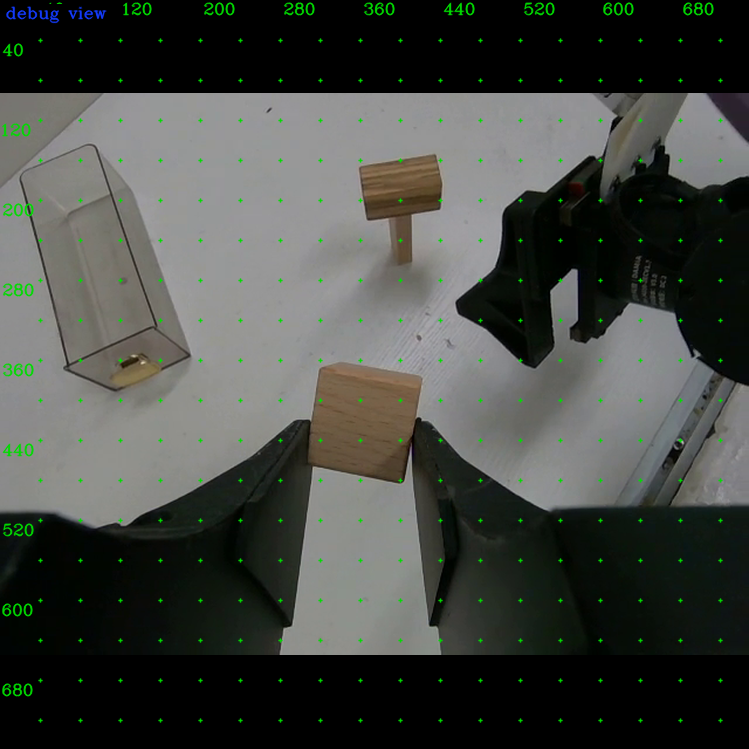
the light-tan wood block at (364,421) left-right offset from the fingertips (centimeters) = right 0.2
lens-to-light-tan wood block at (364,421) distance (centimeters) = 13.3
